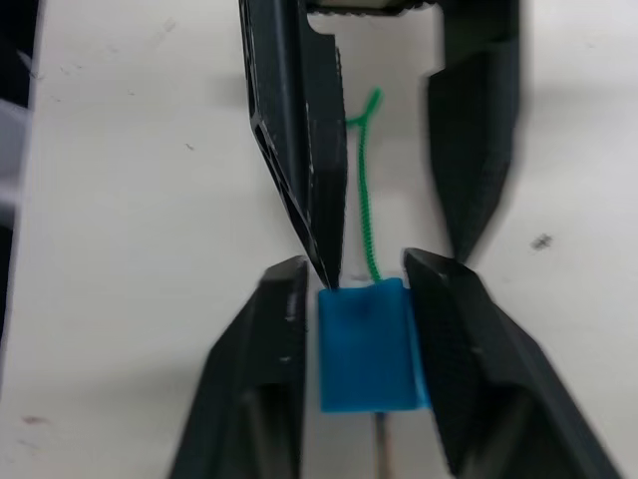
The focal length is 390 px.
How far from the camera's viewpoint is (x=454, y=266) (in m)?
0.09

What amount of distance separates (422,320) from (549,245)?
57 millimetres

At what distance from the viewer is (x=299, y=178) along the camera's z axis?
0.08m

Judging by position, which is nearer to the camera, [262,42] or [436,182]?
[262,42]

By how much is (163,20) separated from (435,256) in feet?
0.42

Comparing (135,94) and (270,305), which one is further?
(135,94)

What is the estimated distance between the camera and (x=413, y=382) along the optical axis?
8.6 centimetres

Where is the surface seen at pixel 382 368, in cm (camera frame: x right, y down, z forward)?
(1.4, 3.0, 8.8)

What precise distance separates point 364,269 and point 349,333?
0.088 ft

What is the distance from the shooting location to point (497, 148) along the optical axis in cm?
8.6

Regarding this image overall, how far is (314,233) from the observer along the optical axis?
0.09 metres

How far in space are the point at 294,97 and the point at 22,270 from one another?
9.3cm

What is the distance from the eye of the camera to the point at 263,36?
0.08 meters

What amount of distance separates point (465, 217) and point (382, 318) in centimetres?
3.1

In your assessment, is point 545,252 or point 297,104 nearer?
point 297,104

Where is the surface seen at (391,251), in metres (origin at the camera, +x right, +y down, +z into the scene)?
(0.021, 0.005, 0.116)

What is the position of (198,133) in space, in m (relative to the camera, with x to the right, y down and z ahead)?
(-0.039, -0.033, 0.126)

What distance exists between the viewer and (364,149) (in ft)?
0.41

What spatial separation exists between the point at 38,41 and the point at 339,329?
0.15 metres

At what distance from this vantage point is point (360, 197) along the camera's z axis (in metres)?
0.12

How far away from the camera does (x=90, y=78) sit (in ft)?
0.44
